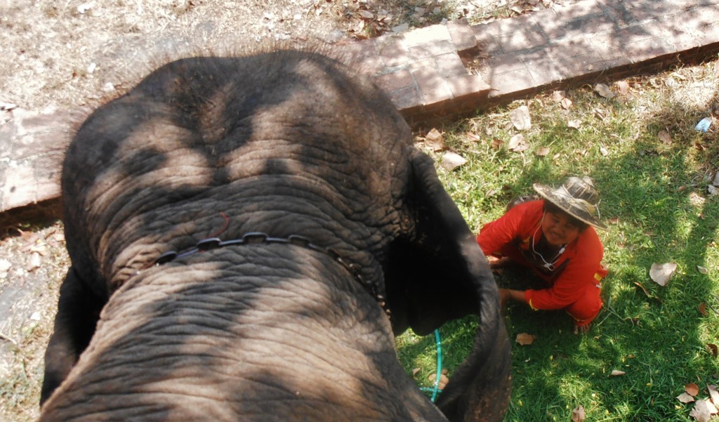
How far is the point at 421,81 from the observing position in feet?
17.6

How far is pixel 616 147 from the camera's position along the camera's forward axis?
534cm

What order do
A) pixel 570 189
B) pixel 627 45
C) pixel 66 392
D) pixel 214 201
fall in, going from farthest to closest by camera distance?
pixel 627 45 > pixel 570 189 > pixel 214 201 > pixel 66 392

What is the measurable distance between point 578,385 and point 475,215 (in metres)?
1.54

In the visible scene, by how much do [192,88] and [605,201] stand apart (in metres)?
3.96

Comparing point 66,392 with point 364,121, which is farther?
point 364,121

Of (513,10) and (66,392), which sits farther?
(513,10)

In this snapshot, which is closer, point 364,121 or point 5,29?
point 364,121

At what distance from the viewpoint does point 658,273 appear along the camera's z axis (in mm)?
4660

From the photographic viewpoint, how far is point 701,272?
4668 millimetres

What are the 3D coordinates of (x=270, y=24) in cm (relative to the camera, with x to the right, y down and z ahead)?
(-89, -186, 599)

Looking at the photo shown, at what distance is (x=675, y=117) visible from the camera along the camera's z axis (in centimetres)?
545

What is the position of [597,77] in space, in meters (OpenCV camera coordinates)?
(2.27, -1.27, 5.70)

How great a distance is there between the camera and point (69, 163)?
2.20 meters

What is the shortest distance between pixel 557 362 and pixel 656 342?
0.75 m

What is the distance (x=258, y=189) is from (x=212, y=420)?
0.82m

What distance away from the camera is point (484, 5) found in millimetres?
6238

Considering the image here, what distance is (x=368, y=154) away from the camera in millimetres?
2193

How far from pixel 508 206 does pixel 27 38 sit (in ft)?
16.0

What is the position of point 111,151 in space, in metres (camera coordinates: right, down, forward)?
(-0.87, -0.21, 2.10)

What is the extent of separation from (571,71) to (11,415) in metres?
5.38

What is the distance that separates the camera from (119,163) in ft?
6.83

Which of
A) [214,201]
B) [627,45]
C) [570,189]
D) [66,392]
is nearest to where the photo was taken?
[66,392]
